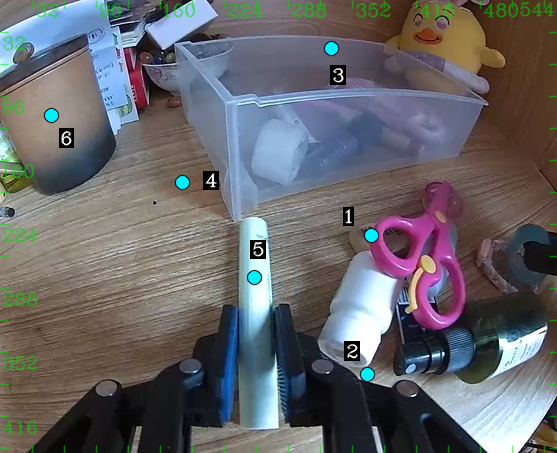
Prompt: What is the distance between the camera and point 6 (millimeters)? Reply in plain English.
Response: Point 6 lies at roughly 131 millimetres from the camera.

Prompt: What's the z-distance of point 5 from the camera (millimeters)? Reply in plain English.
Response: Point 5 sits 128 millimetres from the camera.

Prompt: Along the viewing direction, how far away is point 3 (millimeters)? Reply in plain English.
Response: In this image, the depth of point 3 is roughly 263 millimetres.

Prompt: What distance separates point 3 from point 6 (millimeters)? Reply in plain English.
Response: As the crow flies, point 3 to point 6 is 282 millimetres.

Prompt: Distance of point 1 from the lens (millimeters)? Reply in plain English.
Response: From where the picture was taken, point 1 is about 120 millimetres away.

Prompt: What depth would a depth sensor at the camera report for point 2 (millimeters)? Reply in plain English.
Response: The range from the camera to point 2 is 113 millimetres.

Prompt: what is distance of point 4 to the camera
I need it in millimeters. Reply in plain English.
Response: Seen from the camera, point 4 lies at a depth of 190 millimetres.

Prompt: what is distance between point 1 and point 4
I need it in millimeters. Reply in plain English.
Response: Between point 1 and point 4, the distance is 136 millimetres.

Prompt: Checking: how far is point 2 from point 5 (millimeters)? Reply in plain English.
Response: The segment joining point 2 and point 5 has a length of 73 millimetres.

